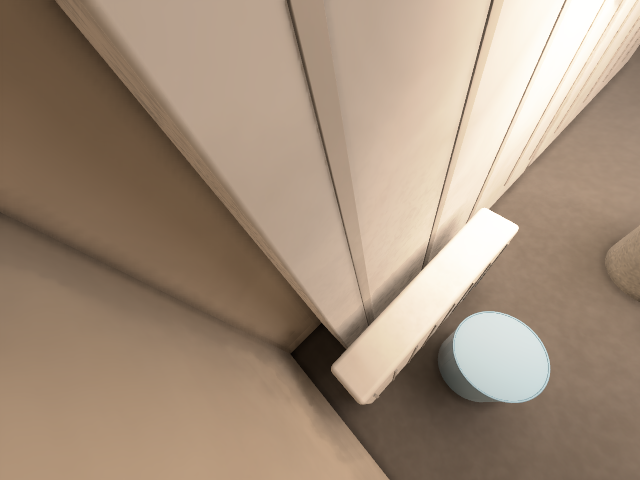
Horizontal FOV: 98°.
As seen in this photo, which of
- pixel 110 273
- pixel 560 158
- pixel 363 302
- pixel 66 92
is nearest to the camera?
pixel 66 92

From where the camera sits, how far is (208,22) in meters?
0.228

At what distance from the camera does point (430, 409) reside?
134.5 centimetres

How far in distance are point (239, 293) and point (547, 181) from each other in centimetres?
202.7

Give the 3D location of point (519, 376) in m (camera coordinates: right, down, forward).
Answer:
(0.723, 0.495, 1.014)

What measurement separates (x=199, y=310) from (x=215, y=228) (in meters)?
0.288

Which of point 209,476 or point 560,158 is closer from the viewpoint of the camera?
point 209,476

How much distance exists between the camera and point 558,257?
1.566 meters

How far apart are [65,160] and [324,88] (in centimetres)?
39.9

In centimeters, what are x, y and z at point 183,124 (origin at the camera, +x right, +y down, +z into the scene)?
(-12.8, -10.8, 26.2)

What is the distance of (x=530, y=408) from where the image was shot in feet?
4.171

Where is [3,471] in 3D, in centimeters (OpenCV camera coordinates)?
(-21.8, 16.0, 19.3)

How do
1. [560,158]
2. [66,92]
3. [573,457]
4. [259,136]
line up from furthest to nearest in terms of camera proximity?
[560,158], [573,457], [66,92], [259,136]

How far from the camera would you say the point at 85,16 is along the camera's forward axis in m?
0.213

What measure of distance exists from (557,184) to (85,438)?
236.9cm

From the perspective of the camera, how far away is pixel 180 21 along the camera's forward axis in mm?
216

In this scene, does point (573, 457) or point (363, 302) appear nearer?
point (363, 302)

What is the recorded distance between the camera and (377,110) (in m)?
0.442

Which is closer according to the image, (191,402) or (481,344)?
(191,402)

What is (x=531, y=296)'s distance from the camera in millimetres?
1497

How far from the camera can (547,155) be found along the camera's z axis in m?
1.903

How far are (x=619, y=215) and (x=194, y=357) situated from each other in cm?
227.0

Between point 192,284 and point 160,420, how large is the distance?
1.422ft
